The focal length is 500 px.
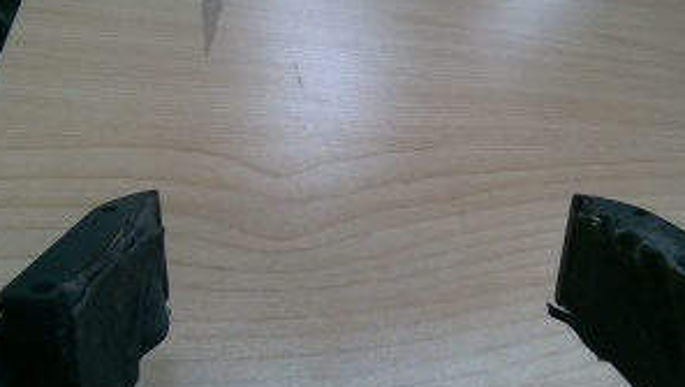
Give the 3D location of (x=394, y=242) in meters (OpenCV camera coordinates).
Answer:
(0.015, 0.015, 0.151)

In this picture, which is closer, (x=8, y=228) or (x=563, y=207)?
(x=8, y=228)

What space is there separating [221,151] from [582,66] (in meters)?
0.188

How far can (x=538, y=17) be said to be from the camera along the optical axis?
0.925 feet

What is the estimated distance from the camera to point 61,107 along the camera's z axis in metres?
0.158

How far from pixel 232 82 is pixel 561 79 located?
0.152m

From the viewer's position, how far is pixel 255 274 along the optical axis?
133 mm

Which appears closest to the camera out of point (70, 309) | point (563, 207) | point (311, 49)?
point (70, 309)

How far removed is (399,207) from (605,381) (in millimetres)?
74

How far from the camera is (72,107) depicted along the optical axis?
6.25 inches

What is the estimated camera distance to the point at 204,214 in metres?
0.142

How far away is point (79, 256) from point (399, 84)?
16.1 cm

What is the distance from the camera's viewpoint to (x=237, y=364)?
11.5 cm

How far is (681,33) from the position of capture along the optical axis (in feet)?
1.016

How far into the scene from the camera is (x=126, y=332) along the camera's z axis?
0.078 meters

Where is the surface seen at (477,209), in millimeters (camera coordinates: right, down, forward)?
(44, 6, 169)

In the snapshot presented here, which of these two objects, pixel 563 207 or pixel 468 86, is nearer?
pixel 563 207

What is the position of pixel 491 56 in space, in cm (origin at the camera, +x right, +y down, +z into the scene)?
(6.9, -6.3, 24.1)

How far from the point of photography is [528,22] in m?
0.275

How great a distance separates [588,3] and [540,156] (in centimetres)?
16.7

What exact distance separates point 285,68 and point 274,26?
0.100 ft

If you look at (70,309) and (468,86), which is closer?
(70,309)

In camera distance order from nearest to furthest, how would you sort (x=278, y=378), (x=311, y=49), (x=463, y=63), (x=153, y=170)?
1. (x=278, y=378)
2. (x=153, y=170)
3. (x=311, y=49)
4. (x=463, y=63)
